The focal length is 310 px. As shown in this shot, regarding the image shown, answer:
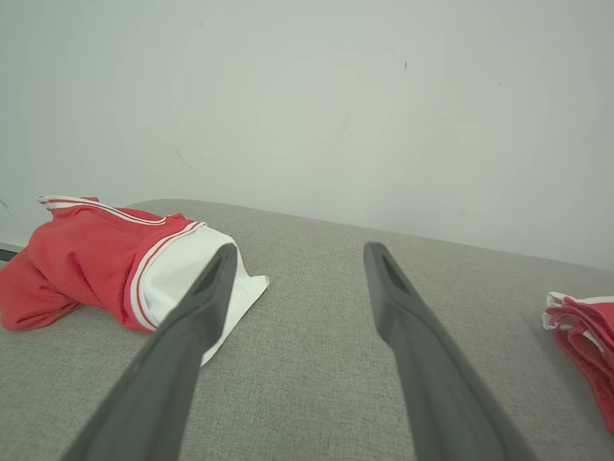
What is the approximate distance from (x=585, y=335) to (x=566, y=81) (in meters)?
0.49

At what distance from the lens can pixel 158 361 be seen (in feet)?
0.20

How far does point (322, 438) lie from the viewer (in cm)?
19.0

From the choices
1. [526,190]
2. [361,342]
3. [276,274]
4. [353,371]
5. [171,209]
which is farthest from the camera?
[526,190]

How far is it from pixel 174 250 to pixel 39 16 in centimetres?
64.0

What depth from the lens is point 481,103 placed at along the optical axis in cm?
55.4

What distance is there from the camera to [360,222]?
2.149 ft

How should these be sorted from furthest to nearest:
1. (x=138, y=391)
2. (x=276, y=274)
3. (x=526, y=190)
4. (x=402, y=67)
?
1. (x=526, y=190)
2. (x=402, y=67)
3. (x=276, y=274)
4. (x=138, y=391)

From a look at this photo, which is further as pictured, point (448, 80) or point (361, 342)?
point (448, 80)

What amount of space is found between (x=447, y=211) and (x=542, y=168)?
182 mm

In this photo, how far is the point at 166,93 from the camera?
58.7 centimetres

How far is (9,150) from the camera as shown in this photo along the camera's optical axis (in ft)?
2.15

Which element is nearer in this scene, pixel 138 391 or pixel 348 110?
pixel 138 391

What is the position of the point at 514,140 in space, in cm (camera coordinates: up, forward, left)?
(16.4, 57.2, -37.8)

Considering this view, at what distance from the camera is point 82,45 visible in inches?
22.27

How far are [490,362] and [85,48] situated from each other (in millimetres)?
794

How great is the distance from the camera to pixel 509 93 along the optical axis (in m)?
0.54

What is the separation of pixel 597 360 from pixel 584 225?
1.704ft

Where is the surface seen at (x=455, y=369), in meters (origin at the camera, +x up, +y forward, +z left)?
(-0.029, 0.064, -0.031)

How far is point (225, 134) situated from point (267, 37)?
18.4cm

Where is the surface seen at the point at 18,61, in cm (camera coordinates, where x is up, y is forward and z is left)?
(33.9, 58.4, 57.5)

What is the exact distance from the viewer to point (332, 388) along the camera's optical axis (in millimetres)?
219

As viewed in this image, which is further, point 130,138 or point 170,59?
point 130,138
